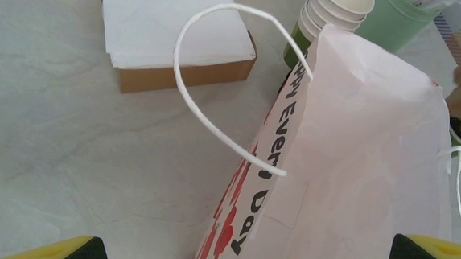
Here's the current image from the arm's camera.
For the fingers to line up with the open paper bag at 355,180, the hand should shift 11.7cm right.
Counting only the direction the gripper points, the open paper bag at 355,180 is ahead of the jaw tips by 21.2cm.
